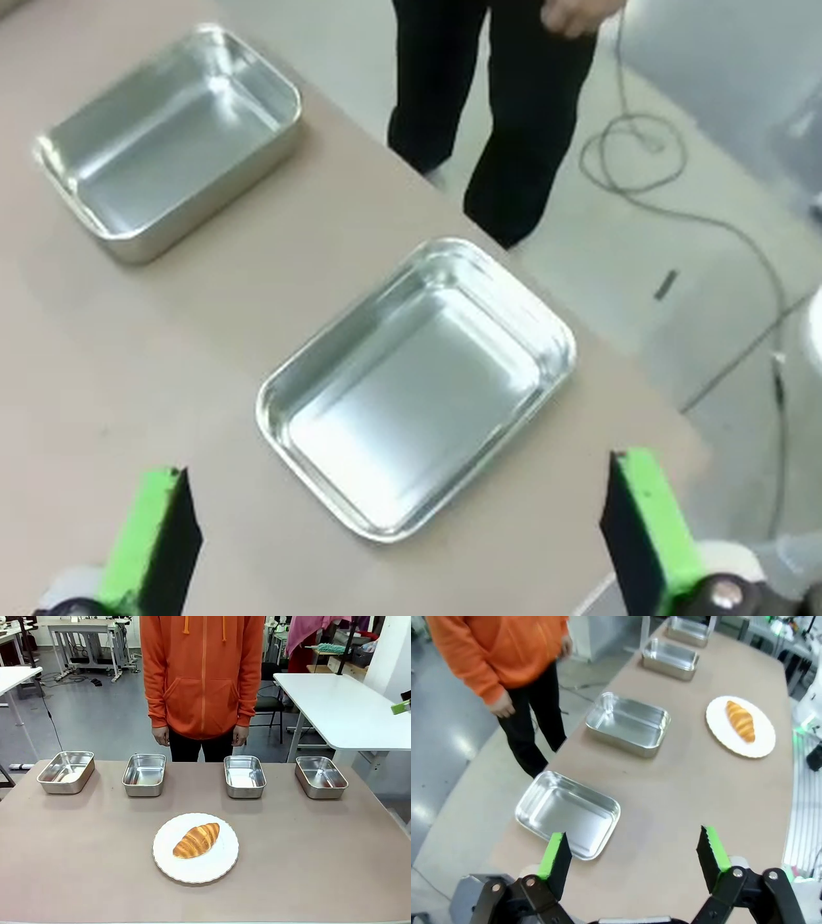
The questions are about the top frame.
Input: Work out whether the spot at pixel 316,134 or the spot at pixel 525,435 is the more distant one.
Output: spot at pixel 316,134
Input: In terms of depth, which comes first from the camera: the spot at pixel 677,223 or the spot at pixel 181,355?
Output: spot at pixel 181,355
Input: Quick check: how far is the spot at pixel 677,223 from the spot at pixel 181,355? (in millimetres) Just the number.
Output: 1395
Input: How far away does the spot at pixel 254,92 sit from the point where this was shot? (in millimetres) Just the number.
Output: 579
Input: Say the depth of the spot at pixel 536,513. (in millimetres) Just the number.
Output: 478
